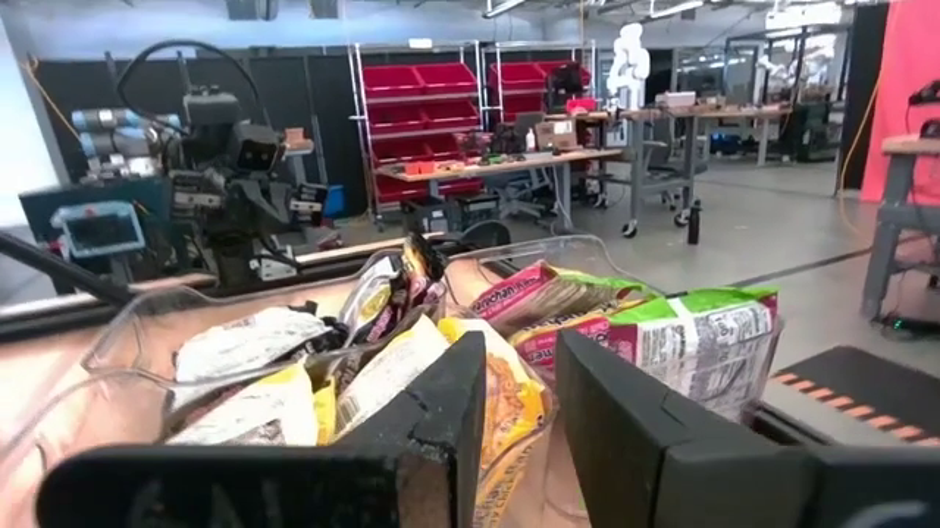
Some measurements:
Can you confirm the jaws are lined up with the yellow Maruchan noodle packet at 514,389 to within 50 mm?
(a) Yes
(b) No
b
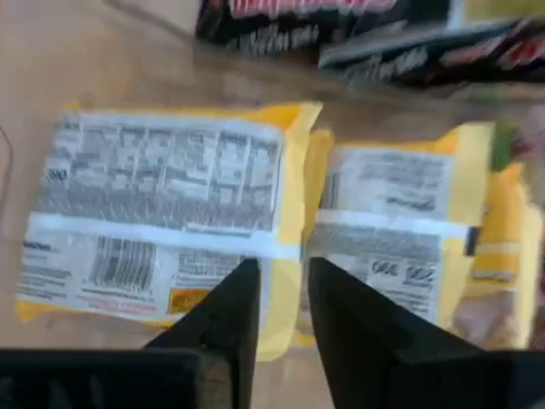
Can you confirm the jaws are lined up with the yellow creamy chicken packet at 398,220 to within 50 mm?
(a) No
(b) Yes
a
